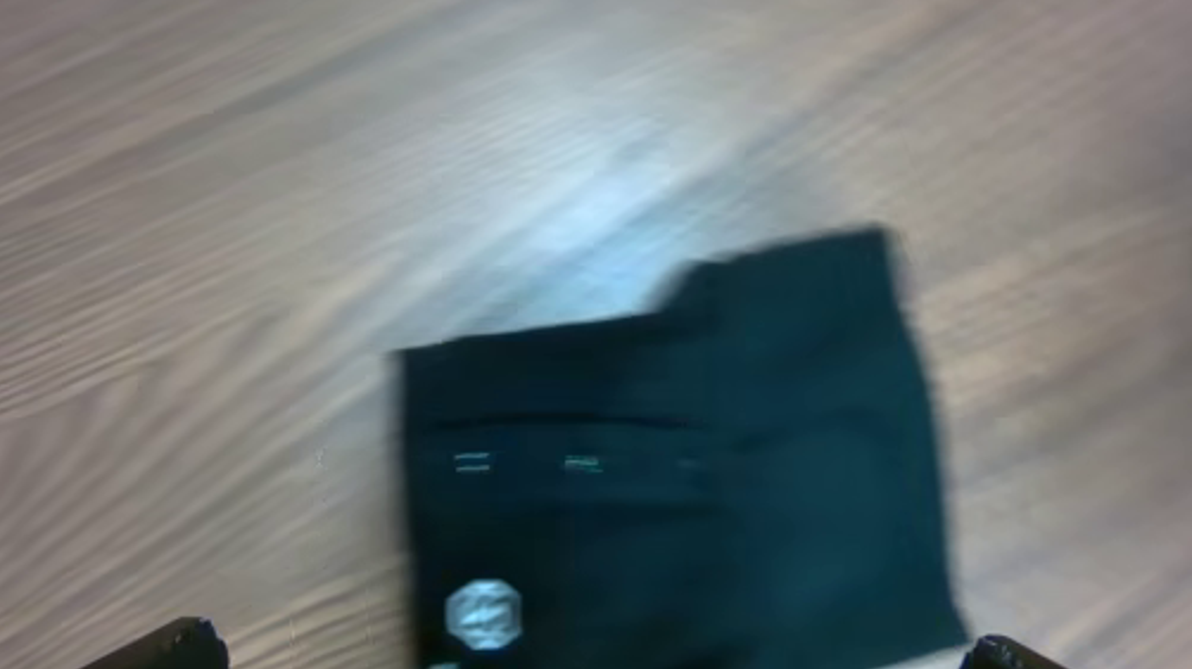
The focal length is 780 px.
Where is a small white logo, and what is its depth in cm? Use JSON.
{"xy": [485, 603], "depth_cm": 32.3}
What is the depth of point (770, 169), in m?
0.350
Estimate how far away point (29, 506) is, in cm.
32.8
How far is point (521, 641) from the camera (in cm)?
32.2
